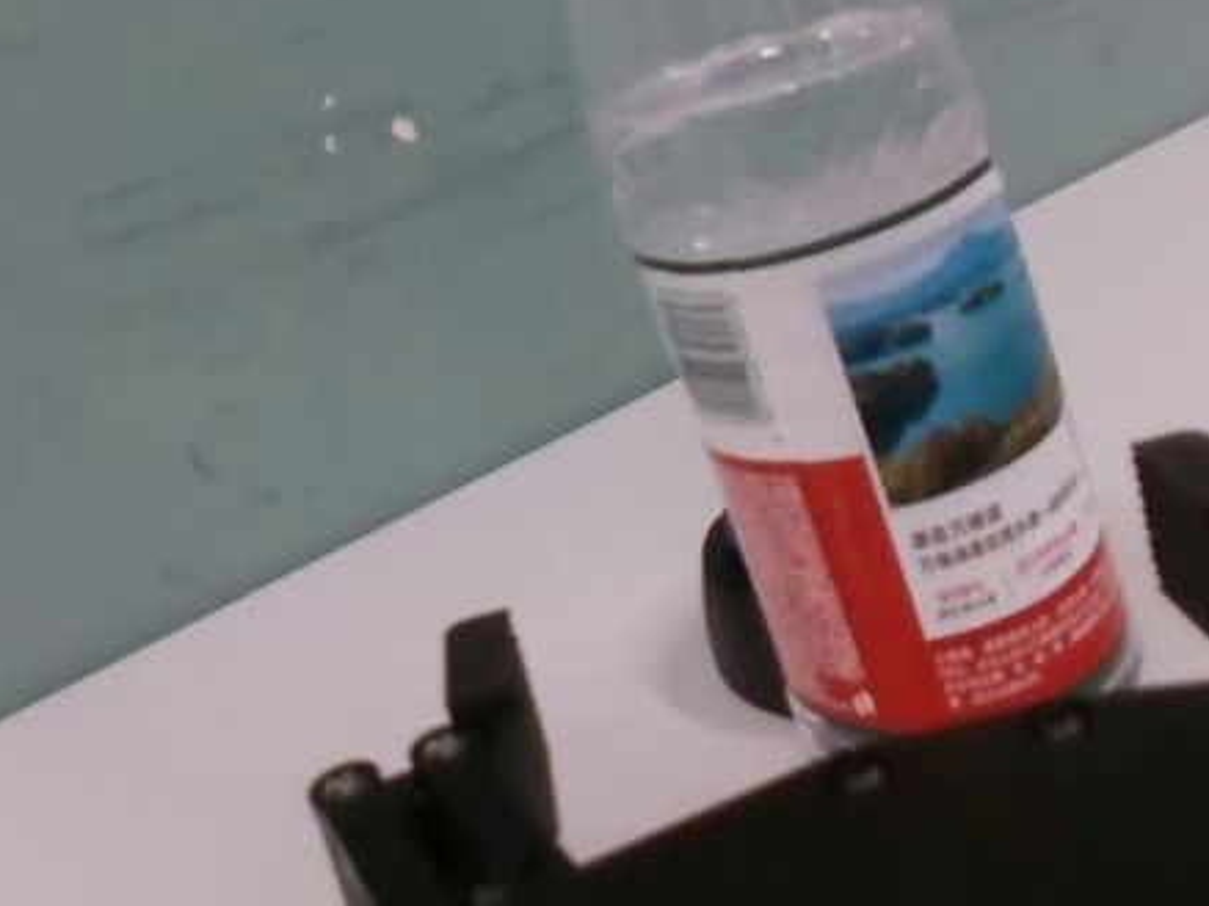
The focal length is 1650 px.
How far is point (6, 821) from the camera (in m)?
0.457
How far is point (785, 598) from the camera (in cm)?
29.4
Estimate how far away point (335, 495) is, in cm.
56.3
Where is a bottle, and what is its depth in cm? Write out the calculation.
Position in the image: (810, 191)
Edge pixels: (623, 230), (984, 116)
Size in pixels = √((984 − 623)² + (230 − 116)²) = 379 px
Physical size ≈ 6.2 cm
Distance from the camera = focal length × physical size / size in pixels = 1650 × 6.2 / 379 = 27.0 cm
